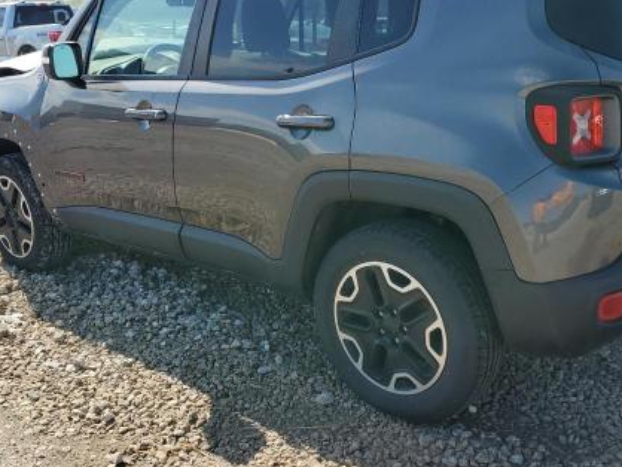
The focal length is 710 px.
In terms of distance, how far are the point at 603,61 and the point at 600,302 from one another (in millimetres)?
808

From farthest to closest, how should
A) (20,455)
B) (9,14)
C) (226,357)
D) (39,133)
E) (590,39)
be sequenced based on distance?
(9,14) → (39,133) → (226,357) → (20,455) → (590,39)

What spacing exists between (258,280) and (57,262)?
187 centimetres

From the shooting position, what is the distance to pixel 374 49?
272 cm

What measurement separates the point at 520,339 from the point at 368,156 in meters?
0.86

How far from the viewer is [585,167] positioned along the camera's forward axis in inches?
91.8

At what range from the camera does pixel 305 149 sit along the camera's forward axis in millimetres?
2876

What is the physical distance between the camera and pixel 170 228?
3.64 m

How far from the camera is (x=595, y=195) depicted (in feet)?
7.57

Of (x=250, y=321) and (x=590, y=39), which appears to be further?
(x=250, y=321)

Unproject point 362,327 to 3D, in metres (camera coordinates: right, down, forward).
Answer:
(0.21, 0.39, 2.99)

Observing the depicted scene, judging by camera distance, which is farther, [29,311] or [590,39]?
[29,311]

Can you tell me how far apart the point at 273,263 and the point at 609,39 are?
163cm

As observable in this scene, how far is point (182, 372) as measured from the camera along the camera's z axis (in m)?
3.45

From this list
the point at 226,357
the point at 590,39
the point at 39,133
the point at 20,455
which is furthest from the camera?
the point at 39,133

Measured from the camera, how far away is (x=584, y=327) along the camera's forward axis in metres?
2.42

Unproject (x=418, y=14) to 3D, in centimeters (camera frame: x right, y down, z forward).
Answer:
(40, -82, 262)

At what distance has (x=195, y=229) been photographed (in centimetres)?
352

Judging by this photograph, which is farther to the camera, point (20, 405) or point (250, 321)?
point (250, 321)

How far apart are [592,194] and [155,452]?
191 centimetres

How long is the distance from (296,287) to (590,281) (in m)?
1.27

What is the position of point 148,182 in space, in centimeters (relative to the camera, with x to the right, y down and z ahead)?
(-84, -26, 367)

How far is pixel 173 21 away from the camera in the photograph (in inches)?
140
